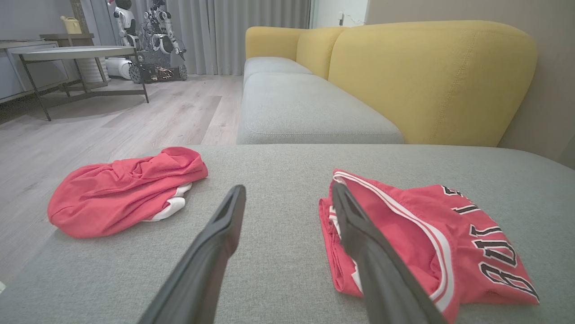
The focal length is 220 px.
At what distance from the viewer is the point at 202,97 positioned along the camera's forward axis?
223.2 centimetres

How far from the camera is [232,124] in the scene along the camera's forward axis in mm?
1632

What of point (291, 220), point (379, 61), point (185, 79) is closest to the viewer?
point (291, 220)

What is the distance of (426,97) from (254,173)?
65.1cm

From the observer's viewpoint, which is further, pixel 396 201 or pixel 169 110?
pixel 169 110

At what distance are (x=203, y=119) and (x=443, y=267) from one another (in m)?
1.772

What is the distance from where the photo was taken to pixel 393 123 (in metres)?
0.800

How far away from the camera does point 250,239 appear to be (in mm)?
266

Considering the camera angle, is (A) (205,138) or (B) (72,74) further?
(B) (72,74)

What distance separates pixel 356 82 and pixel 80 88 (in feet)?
8.913

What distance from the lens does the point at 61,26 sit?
7.281 feet

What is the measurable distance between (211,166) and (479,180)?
494mm

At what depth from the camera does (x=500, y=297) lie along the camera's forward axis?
213mm

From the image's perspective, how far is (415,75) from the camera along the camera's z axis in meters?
0.747

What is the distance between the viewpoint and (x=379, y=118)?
0.802 m

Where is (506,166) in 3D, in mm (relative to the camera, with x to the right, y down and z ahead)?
(476, -11, 458)

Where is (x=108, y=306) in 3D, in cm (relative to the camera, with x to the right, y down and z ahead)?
(-17.0, 12.8, 20.0)

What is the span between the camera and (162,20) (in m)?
2.700

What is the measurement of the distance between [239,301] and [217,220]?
16.5 cm

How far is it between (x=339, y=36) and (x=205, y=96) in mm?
1491

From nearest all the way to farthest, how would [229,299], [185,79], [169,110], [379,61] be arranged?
1. [229,299]
2. [379,61]
3. [169,110]
4. [185,79]

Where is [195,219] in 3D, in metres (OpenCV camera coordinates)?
(-0.122, 0.063, 0.291)

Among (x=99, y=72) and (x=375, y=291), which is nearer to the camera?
(x=375, y=291)
